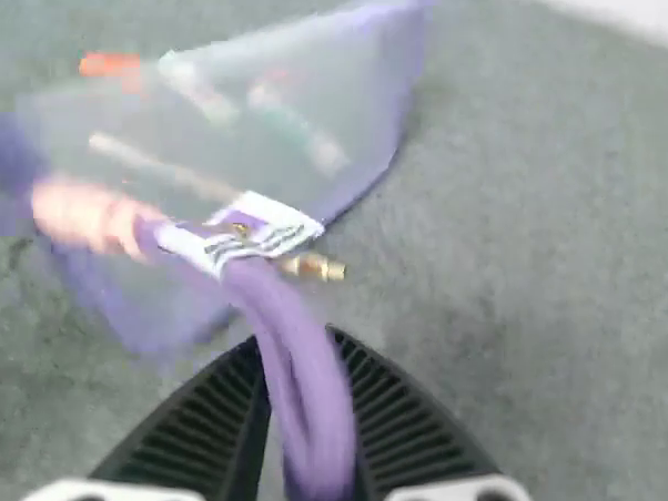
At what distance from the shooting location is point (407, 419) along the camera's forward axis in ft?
0.318

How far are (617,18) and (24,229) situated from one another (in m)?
0.470

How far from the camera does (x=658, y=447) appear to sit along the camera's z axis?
29.3 cm

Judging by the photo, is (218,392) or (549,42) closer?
(218,392)

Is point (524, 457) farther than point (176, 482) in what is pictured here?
Yes

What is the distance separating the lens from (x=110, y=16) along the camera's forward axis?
14.20 inches

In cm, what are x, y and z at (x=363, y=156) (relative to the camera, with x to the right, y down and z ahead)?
(2.0, -6.4, 34.3)

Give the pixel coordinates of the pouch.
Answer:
[302,110]

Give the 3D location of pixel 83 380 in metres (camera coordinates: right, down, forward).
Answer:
(-0.137, 0.071, 0.276)

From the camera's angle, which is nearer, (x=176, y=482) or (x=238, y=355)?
(x=176, y=482)

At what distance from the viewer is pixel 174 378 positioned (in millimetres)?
281

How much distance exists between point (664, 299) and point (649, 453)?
9.8cm

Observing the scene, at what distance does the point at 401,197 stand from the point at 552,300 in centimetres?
11.6

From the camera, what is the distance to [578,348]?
1.022 feet

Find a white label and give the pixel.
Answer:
(252,237)

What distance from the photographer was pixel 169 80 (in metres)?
0.340

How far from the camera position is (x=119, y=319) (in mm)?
286

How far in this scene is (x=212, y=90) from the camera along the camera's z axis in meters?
0.342

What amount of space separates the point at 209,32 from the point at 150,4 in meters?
0.049
